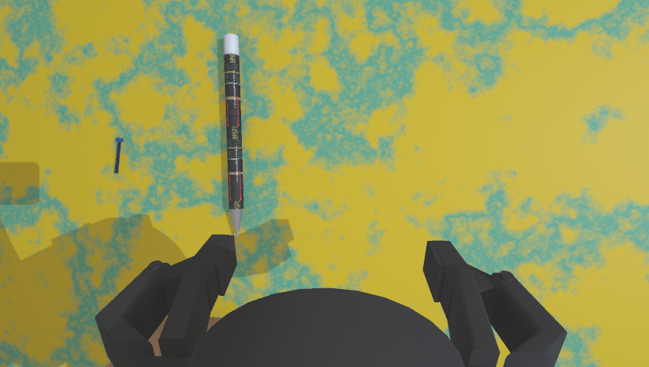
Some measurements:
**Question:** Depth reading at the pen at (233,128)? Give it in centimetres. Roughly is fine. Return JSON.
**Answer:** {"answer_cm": 25}

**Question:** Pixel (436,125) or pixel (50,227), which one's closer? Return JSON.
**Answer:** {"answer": "pixel (436,125)"}

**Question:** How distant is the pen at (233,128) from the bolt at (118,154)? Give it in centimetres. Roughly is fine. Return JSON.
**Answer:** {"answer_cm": 10}

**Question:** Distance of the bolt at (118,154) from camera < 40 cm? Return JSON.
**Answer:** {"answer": true}

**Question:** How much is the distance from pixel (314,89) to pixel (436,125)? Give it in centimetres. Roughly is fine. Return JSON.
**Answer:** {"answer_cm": 9}

